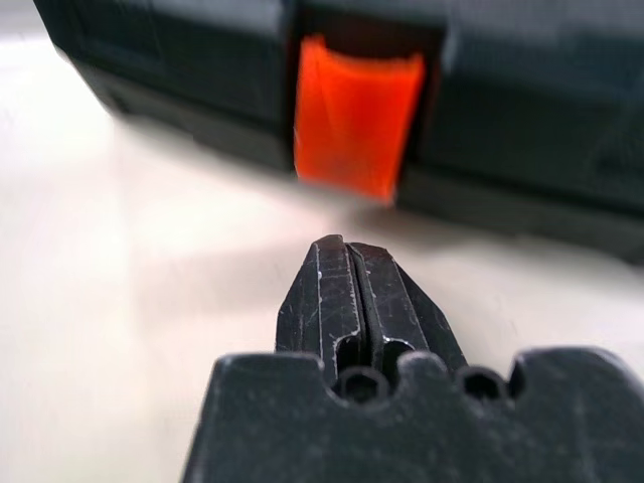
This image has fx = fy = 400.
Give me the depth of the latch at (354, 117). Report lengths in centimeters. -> 9.4 cm
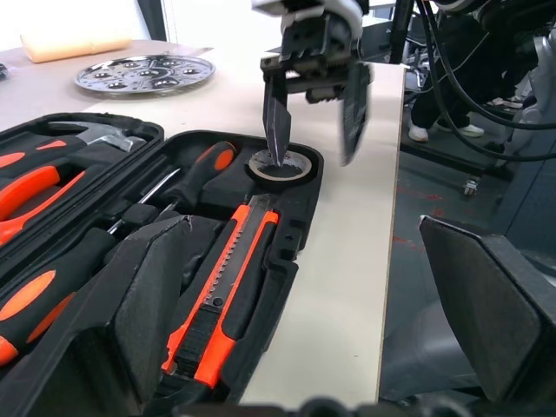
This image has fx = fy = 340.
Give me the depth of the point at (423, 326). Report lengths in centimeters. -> 41.8 cm
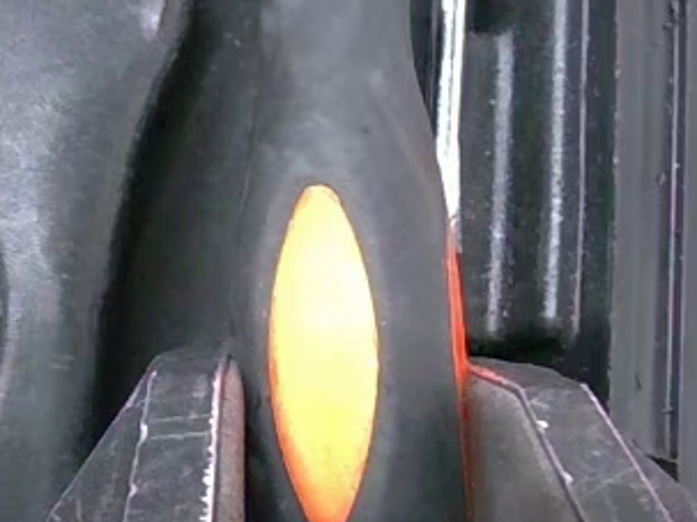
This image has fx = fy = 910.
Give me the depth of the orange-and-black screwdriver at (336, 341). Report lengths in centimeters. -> 8.5 cm
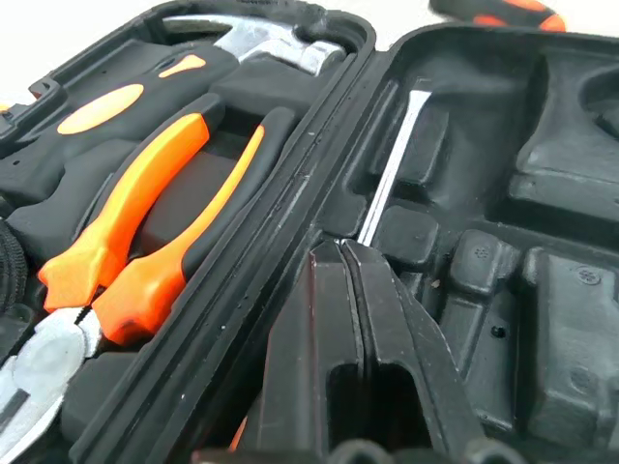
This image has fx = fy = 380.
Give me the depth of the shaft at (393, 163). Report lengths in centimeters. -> 13.1 cm
